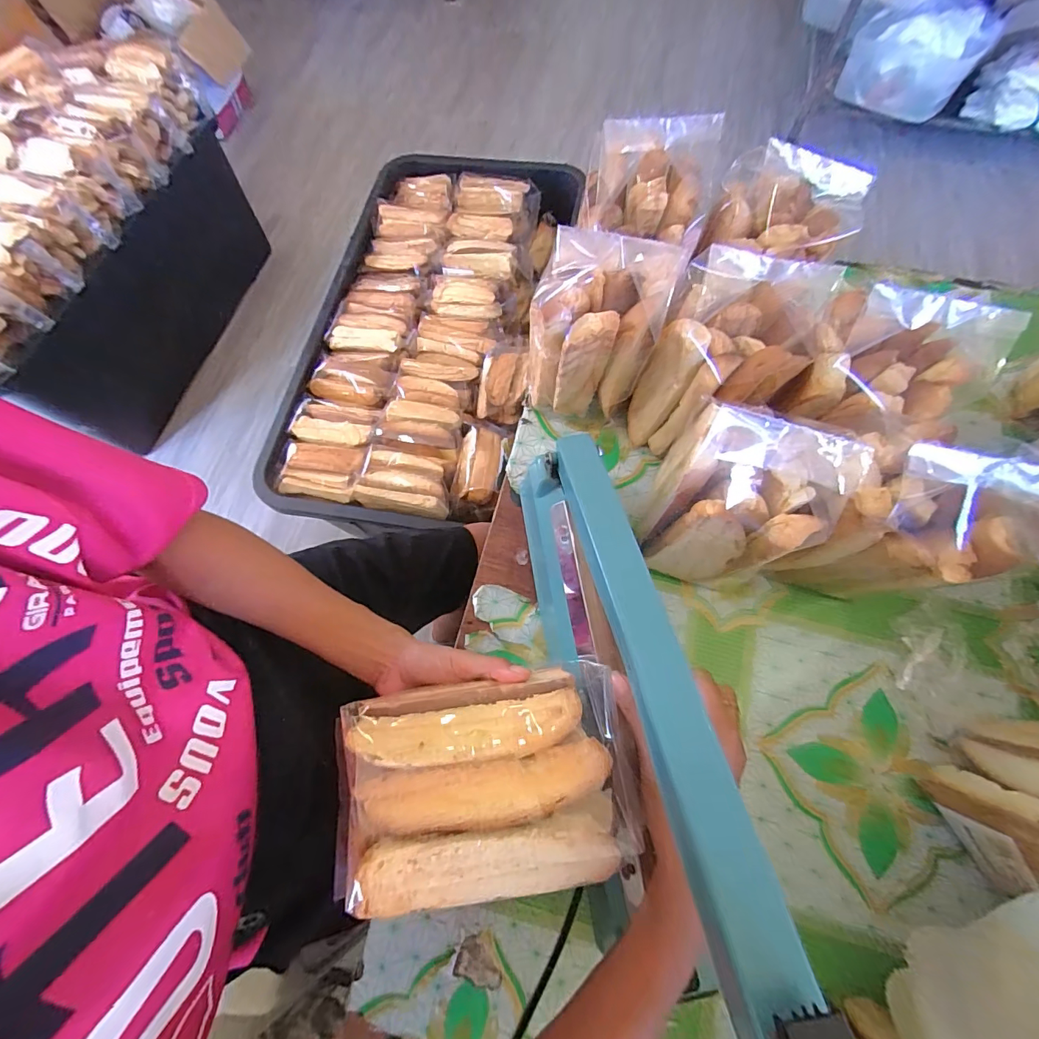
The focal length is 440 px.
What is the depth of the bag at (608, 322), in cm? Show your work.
Endpoints: (627, 235), (559, 416)
Actual span ~ 18.4 cm
Span in the image = sqrt((627 - 559)**2 + (416 - 235)**2) = 193 px
Distance = focal length * actual span / span in the image = 440 * 18.4 / 193 = 41.9 cm
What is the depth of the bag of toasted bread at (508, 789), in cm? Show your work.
Endpoints: (340, 817), (636, 764)
Actual span ~ 17.9 cm
Span in the image = sqrt((636 - 340)**2 + (817 - 764)**2) = 301 px
Distance = focal length * actual span / span in the image = 440 * 17.9 / 301 = 26.2 cm
